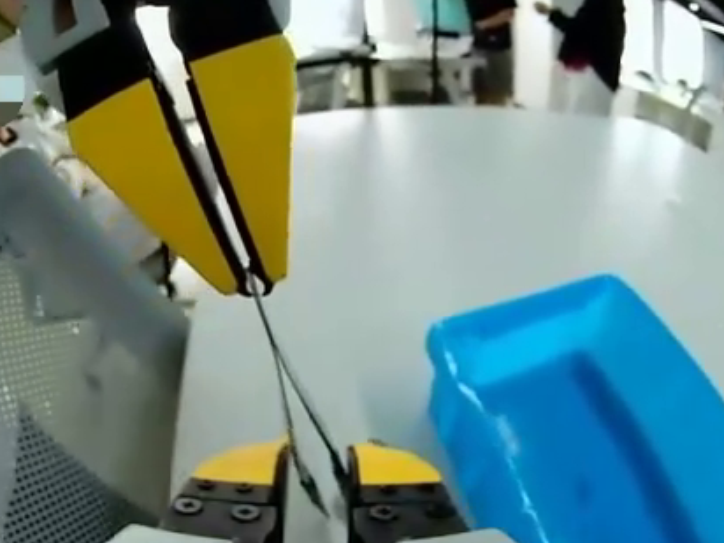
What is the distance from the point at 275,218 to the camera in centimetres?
6.5

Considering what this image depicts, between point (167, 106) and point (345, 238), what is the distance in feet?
0.810

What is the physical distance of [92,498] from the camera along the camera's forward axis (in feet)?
0.387

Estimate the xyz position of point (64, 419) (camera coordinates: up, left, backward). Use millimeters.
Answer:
(-74, 141, -128)

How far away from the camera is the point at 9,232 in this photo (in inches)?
4.90

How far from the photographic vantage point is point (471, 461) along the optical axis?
130mm

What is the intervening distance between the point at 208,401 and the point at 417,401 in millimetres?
110

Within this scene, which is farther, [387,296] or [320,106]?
[320,106]

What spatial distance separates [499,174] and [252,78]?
409 mm

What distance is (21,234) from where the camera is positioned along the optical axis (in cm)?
13.1

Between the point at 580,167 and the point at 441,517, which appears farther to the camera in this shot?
the point at 580,167

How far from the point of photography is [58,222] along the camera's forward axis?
15.3cm

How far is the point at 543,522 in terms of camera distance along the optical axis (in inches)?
4.80

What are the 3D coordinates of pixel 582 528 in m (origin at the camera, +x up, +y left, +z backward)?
(-0.113, -0.102, -0.115)

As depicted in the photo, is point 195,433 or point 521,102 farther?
point 521,102

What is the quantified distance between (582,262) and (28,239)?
15.07 inches

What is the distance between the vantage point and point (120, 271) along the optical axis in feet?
0.610

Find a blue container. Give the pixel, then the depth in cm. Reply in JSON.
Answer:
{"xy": [593, 463], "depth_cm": 14.0}
